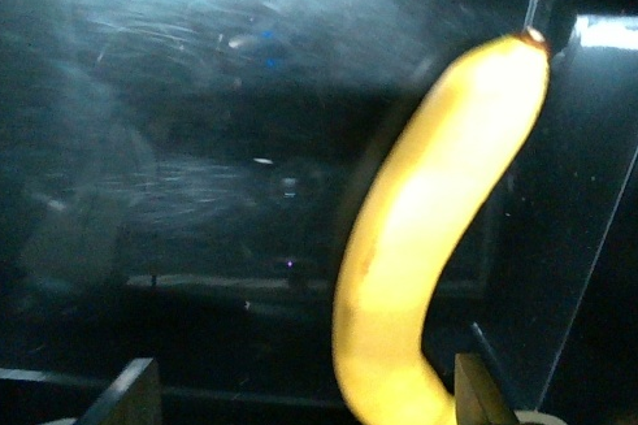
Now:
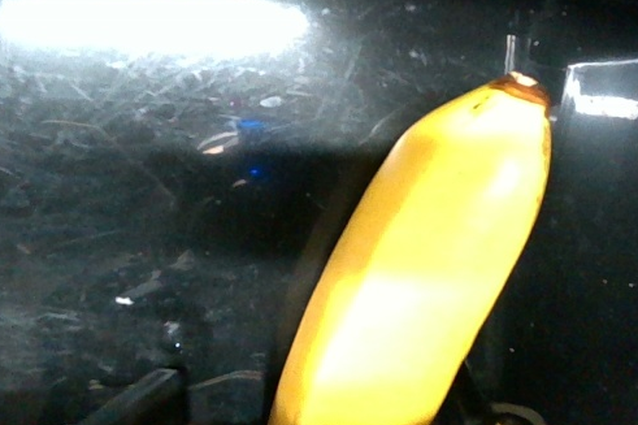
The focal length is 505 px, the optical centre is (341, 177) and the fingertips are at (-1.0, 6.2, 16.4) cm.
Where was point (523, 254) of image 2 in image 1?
[519, 153]
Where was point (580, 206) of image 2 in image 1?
[565, 121]
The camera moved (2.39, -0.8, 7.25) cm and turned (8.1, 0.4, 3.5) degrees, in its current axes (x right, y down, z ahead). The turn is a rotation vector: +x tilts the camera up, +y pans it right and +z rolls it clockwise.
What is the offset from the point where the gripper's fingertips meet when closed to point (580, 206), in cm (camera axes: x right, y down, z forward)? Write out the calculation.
Same point in image 1: (565, 121)
Lens distortion: small
Corrected for the turn = (565, 121) rotated by (-8.1, -0.4, -3.5) degrees = (558, 179)
Disparity in y = 179 - 206 = -27 px
Pixels from centre = 179 - 177 = 2 px
Depth = (focal length * move down - pixels from centre * move ahead) / disparity = (505 * (-0.8) - 2 * 7.25) / (-27) = (-404 - 14.5) / (-27) = -418.5 / (-27) = 15.5 cm
Right of the camera = (x - centre x) * depth / focal length = (580 - 341) * 15.5 / 505 = 7.3 cm
Down from the camera = (y - centre y) * depth / focal length = (206 - 177) * 15.5 / 505 = 0.9 cm
Offset = (right, down, depth) - fingertips = (7.3, 0.9, 15.5) - (-1.0, 6.2, 16.4) = (8.3, -5.3, -0.9) cm
Is that point where the fingertips would close? no
